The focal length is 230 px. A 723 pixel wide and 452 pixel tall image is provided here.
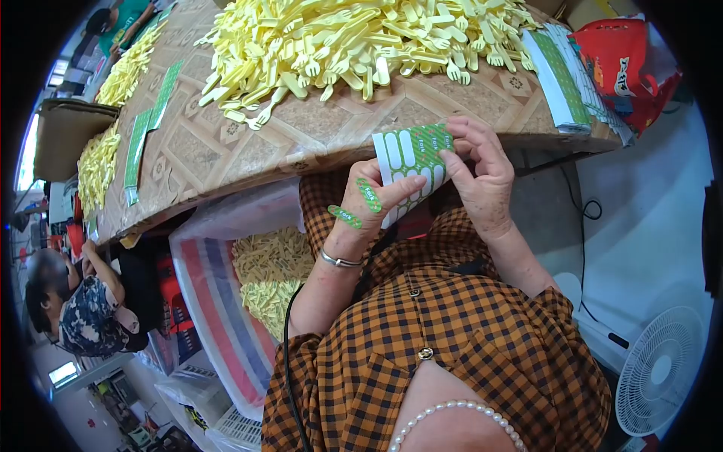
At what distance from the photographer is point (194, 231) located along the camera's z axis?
26.13 inches

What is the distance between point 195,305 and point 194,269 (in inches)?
5.61

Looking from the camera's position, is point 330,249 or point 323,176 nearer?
point 330,249

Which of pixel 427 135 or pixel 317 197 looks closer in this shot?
pixel 427 135

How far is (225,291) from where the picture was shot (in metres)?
0.915

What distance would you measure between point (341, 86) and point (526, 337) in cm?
43.4

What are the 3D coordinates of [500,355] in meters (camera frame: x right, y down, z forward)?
(0.129, 0.110, 0.174)

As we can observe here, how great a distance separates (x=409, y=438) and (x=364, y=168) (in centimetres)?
27.8

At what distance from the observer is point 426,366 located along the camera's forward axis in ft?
0.615

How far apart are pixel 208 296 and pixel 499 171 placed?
1.041 metres

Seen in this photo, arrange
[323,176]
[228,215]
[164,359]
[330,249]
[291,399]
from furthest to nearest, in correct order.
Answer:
[164,359] > [228,215] > [323,176] > [330,249] > [291,399]

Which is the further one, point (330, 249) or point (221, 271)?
point (221, 271)

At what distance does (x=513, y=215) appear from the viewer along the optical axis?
1101 millimetres

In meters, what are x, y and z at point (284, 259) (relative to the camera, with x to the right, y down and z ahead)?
(-0.367, 0.089, 1.009)

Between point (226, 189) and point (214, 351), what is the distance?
69.7 centimetres

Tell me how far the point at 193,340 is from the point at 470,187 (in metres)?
1.861

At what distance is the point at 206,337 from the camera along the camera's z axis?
696 millimetres

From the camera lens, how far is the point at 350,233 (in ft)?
0.892

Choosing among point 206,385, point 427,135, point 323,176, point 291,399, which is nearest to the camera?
point 291,399

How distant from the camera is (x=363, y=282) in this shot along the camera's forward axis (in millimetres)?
423

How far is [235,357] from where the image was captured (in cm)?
78.7

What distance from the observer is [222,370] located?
0.688 m

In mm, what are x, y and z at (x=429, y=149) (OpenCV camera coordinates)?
(73, -102, 245)
